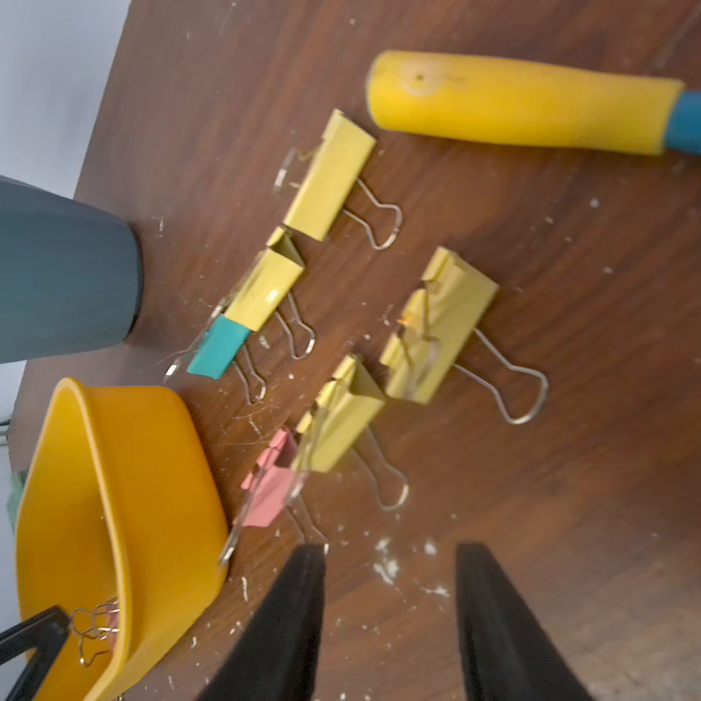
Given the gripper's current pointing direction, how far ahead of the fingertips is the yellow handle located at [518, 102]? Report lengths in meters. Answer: About 0.080 m, forward only.
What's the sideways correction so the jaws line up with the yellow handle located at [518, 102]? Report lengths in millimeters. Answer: Just about 43 mm to the right.
